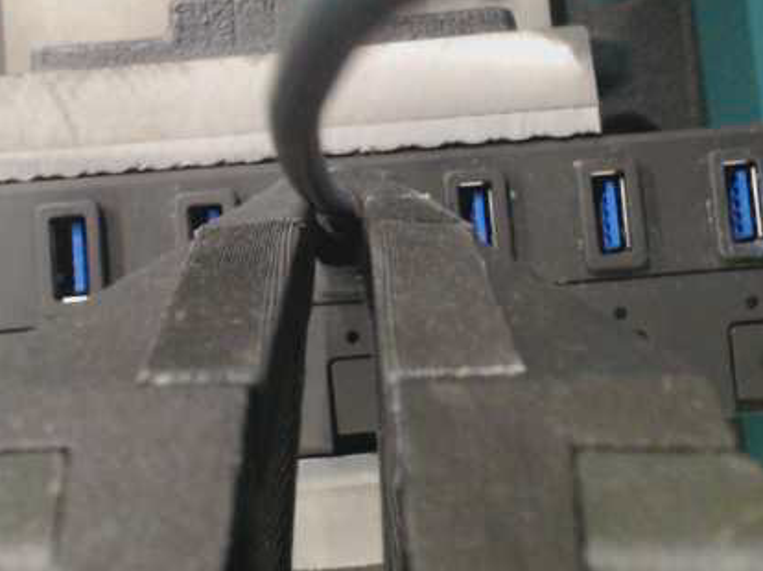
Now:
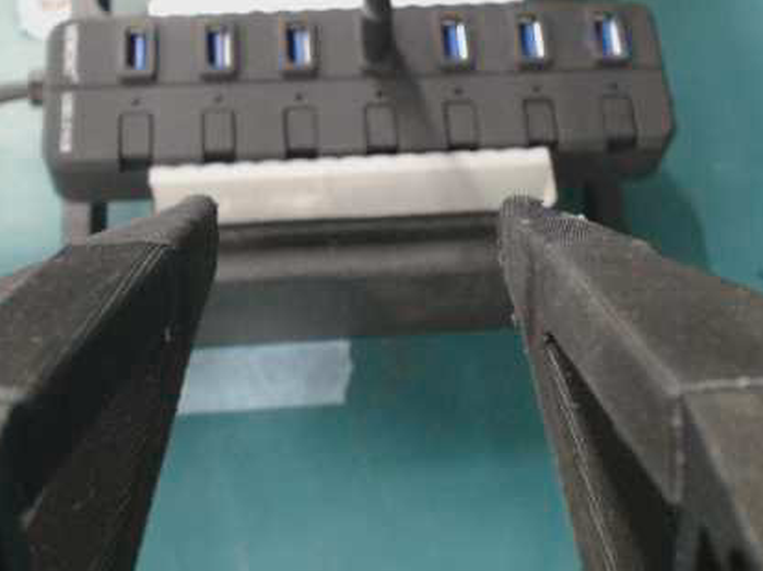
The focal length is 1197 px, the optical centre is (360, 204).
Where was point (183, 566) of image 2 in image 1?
out of view
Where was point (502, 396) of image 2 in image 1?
out of view
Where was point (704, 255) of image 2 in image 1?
out of view
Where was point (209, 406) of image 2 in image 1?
out of view
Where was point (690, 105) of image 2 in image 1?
out of view
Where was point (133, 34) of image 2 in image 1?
out of view
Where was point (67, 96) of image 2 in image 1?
out of view
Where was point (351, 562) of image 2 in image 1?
out of view
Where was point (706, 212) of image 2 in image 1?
out of view
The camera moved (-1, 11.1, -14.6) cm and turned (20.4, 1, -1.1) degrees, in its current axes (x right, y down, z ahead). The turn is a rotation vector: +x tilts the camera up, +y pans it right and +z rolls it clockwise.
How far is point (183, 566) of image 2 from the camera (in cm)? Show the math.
Same point in image 1: out of view, so can't triangulate
Depth ~ 30.9 cm
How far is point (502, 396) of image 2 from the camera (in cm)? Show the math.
Same point in image 1: out of view, so can't triangulate
Depth ~ 33.3 cm
